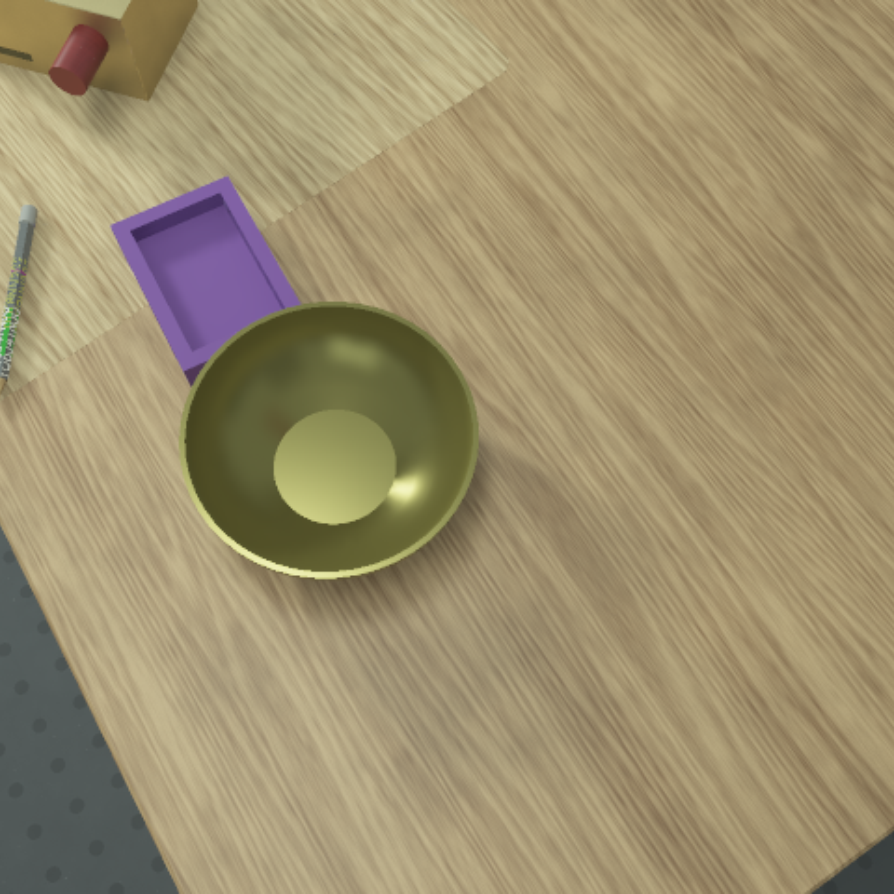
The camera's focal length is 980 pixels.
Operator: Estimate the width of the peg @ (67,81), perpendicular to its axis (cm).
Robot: 2.0 cm
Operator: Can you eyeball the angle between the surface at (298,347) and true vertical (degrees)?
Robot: 38 deg
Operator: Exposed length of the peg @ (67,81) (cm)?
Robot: 2.9 cm
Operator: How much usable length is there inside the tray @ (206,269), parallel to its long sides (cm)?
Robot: 7.8 cm
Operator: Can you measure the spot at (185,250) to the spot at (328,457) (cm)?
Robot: 13.6 cm
